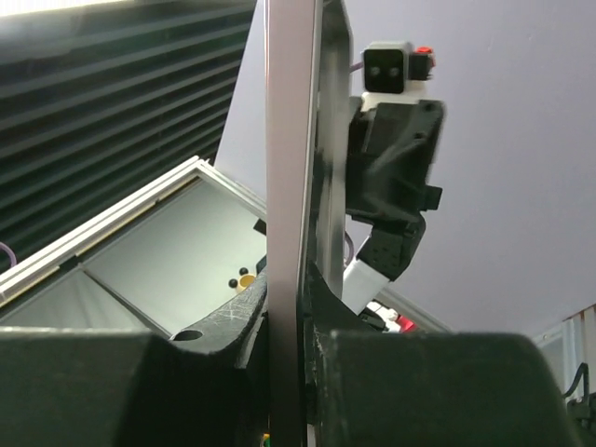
**Question:** how far is it the lid at (291, 140) to pixel (112, 52)
**Answer:** 3.04 metres

**Question:** How much further from the lens than pixel (277, 117) is pixel (135, 223)?
**Answer:** 3.69 metres

**Question:** Where along the depth axis is the lid at (291, 140), counting from the camera?
**Answer:** 0.09 metres

**Question:** depth from camera for pixel (22, 171)
**Answer:** 2.48 metres

**Question:** Depth estimate for pixel (170, 55), please.
**Answer:** 3.07 metres

**Question:** Is pixel (380, 86) nearer to the point the photo was taken from than pixel (179, 426)?
**Answer:** no

**Question:** Looking at this photo, what's the depth of pixel (112, 52)?
**Answer:** 2.55 metres

